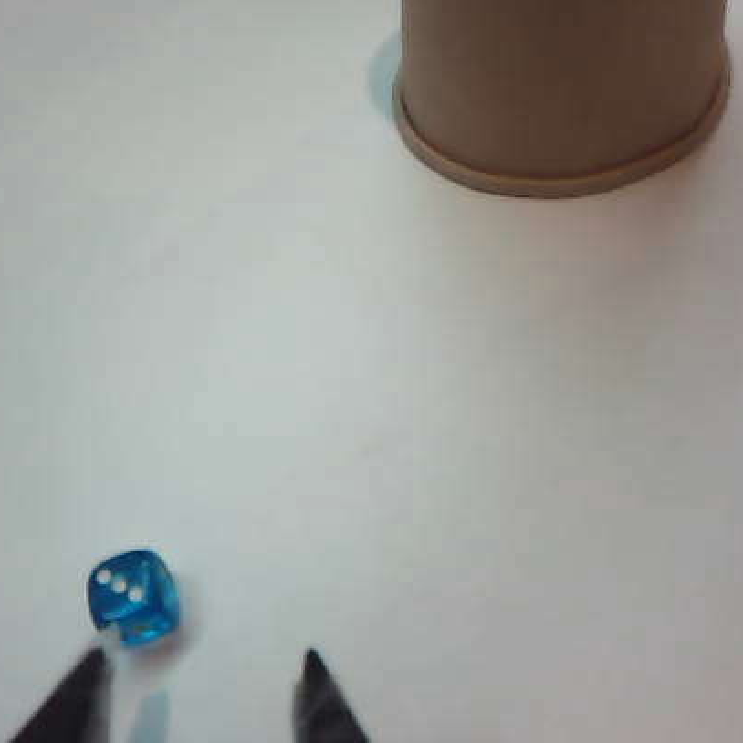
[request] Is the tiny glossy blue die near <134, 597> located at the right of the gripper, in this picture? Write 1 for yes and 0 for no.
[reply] 0
